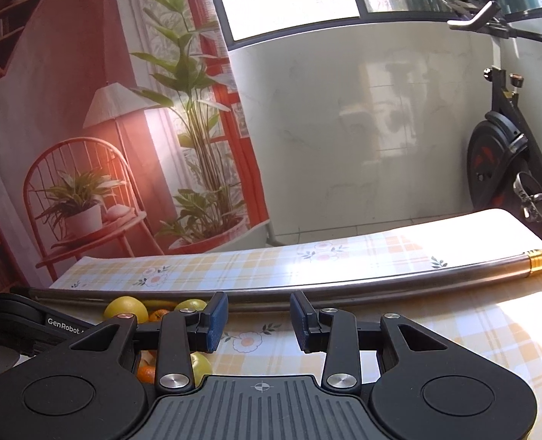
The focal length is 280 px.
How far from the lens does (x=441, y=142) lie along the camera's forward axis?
1156 millimetres

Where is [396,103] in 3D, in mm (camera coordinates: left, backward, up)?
(-574, -1136, 535)

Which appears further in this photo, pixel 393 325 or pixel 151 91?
pixel 151 91

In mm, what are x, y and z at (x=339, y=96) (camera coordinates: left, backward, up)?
(-309, -1175, 557)

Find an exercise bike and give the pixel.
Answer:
[501,163]

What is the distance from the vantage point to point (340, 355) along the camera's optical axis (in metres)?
0.069

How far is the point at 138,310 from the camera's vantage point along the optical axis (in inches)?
11.66

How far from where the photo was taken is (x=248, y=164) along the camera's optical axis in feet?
3.753

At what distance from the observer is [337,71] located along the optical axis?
44.31 inches

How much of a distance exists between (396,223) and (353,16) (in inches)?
42.31

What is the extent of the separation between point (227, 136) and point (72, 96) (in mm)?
608

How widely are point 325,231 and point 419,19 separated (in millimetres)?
1186

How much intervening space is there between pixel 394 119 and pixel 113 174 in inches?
46.73

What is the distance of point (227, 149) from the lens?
3.550 ft

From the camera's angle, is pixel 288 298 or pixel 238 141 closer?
pixel 288 298

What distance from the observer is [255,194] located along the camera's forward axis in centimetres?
119.6

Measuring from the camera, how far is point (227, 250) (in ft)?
3.799

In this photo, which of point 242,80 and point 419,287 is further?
point 242,80
